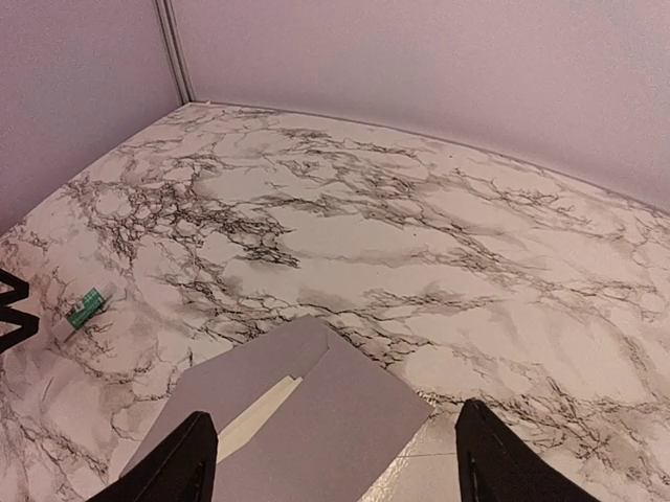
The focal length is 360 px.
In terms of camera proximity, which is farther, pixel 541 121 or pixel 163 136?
pixel 163 136

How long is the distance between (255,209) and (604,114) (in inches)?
19.79

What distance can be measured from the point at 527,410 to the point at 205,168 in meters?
0.513

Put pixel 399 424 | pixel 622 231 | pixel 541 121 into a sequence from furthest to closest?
pixel 541 121
pixel 622 231
pixel 399 424

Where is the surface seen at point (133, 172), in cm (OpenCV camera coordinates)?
(-33.4, -13.3, 55.7)

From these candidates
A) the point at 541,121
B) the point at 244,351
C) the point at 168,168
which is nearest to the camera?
the point at 244,351

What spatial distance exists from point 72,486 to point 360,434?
0.244 meters

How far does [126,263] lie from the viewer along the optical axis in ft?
1.274

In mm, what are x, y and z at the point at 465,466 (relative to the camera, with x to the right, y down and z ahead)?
(40, 63, 85)

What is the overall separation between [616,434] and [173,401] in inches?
14.21

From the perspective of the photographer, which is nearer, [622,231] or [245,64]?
[622,231]

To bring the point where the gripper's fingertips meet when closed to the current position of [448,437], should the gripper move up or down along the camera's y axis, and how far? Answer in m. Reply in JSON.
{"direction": "down", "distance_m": 0.084}

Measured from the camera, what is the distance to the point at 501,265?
335 millimetres

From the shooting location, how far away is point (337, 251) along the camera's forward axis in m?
0.371

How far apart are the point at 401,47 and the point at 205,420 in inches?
22.28

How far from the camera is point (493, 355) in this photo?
0.266 m

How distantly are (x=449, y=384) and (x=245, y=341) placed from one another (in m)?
0.174

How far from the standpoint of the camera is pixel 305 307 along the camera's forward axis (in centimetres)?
32.2

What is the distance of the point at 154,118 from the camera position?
772 mm

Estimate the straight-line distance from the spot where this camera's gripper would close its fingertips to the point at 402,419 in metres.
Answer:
0.172

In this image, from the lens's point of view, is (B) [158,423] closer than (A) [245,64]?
Yes

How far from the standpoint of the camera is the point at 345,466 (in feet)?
0.714

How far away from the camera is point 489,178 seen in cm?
44.4

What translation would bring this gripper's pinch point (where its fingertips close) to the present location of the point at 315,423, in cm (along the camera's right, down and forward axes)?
(-0.9, 7.6, 15.0)

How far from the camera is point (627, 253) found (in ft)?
1.060

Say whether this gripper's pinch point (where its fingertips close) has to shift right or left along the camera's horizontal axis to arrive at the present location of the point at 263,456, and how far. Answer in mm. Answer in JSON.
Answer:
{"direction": "left", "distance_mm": 46}

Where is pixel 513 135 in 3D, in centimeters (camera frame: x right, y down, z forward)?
(28.9, -17.4, 48.7)
